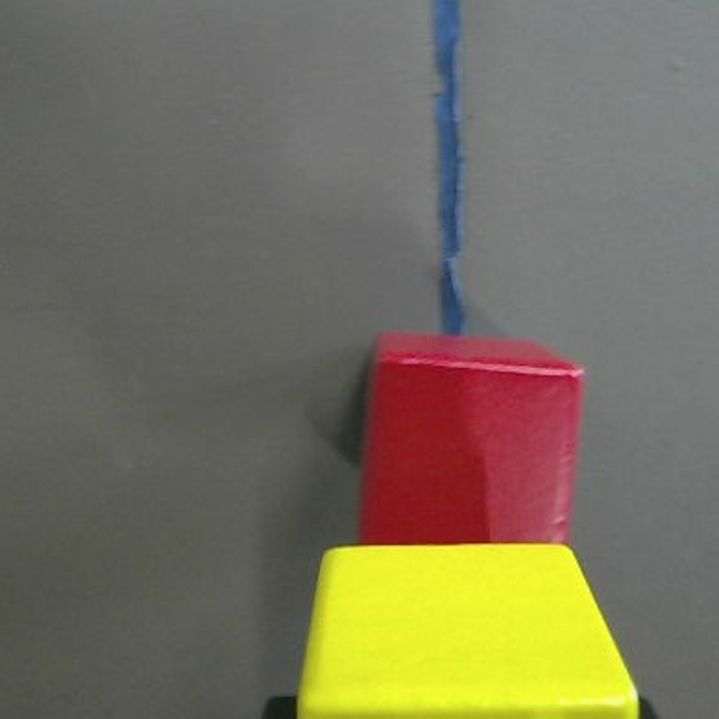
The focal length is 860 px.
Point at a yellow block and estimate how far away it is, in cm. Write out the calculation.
Pixel: (407, 625)
Edge pixels: (311, 631), (609, 631)
Apparent size = 609 - 311 = 298 px
Actual size ≈ 5.4 cm
Depth = focal length × actual size / apparent size = 860 × 5.4 / 298 = 15.6 cm
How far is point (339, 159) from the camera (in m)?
0.296
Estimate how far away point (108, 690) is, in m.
0.302
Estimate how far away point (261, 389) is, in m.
0.299
